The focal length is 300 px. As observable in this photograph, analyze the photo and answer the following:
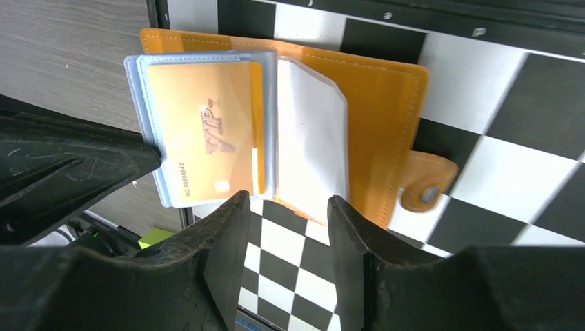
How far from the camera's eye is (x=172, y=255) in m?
0.072

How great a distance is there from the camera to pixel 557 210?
0.128 meters

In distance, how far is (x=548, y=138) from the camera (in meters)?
0.117

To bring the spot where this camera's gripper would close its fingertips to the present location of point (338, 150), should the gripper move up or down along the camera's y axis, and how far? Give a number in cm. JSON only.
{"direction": "up", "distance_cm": 2.5}

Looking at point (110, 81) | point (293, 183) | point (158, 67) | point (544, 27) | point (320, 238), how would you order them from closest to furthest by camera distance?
point (544, 27) → point (158, 67) → point (293, 183) → point (320, 238) → point (110, 81)

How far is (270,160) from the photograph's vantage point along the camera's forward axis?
0.576ft

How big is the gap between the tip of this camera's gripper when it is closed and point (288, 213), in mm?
61

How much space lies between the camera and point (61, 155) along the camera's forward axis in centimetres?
13.7

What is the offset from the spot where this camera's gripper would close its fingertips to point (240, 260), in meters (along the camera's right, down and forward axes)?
(-0.020, 0.023, -0.024)

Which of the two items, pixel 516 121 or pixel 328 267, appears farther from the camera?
pixel 328 267

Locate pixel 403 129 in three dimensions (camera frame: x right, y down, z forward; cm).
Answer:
(4.9, -1.7, 13.4)

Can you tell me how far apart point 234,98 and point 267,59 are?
0.025 meters

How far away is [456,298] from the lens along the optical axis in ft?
0.131

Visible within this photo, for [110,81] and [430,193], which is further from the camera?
[110,81]

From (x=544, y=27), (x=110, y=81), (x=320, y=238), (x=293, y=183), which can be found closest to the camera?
(x=544, y=27)

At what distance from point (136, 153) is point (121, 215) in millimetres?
288

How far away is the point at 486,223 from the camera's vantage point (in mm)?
146

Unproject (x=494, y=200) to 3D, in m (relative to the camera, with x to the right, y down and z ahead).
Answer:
(0.094, 0.016, 0.139)

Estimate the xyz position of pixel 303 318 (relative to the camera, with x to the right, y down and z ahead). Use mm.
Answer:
(9, 136, 265)

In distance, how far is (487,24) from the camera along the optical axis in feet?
0.358

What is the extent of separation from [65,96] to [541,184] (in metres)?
0.400

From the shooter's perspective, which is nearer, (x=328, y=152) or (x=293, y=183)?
(x=328, y=152)

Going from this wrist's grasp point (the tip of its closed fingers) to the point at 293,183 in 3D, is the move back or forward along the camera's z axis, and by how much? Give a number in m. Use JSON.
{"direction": "forward", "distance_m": 0.031}

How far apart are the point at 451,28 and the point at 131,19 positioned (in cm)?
21.4

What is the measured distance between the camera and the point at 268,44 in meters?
0.149

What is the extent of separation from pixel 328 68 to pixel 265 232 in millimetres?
139

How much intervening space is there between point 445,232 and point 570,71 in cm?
8.9
